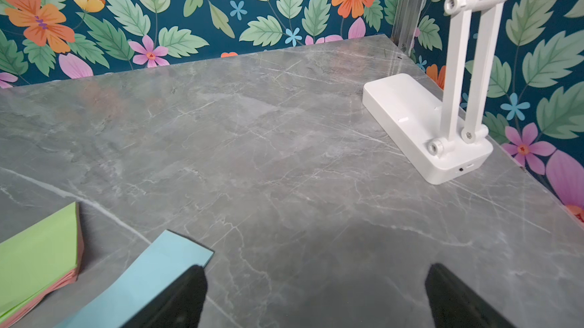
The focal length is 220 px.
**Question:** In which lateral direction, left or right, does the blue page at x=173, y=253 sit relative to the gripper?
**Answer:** Left.

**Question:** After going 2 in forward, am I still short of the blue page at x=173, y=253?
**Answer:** Yes.

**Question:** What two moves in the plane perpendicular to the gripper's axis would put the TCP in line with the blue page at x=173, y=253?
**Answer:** Left 4.3 in; down 2.4 in.

